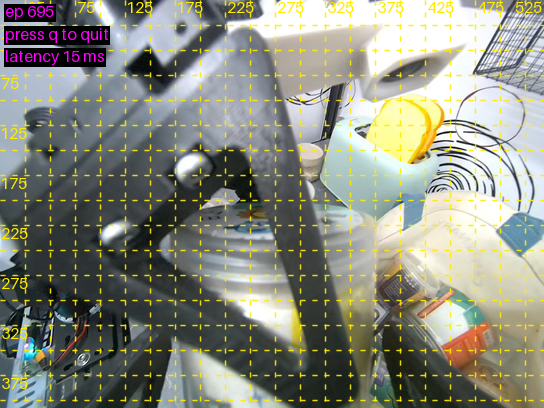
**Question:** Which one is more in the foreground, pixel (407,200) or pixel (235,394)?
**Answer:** pixel (235,394)

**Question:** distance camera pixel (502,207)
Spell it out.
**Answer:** two hundred seventy-seven millimetres

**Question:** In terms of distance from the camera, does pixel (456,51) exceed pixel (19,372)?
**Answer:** no

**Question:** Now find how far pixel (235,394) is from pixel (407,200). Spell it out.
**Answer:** two hundred sixty-two millimetres

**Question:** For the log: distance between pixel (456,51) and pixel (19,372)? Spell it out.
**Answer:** five hundred twenty-seven millimetres

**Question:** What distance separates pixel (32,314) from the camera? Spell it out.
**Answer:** three hundred forty-eight millimetres

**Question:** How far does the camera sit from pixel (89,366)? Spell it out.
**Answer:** three hundred fourteen millimetres

